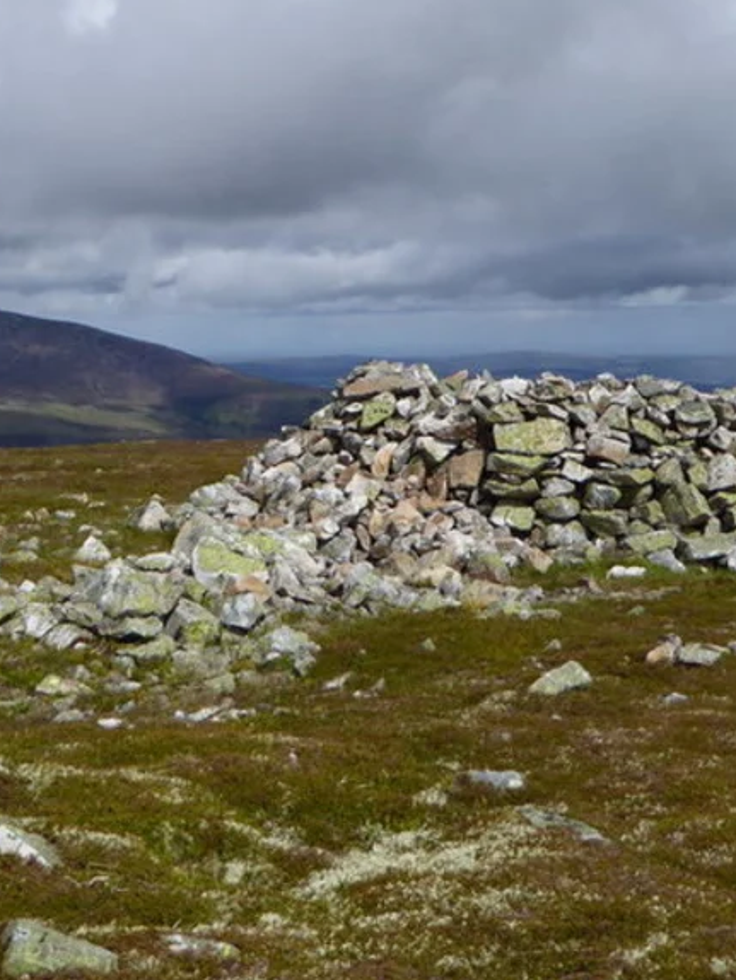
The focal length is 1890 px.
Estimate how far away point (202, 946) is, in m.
4.969
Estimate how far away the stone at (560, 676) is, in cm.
870.0
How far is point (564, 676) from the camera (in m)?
8.630
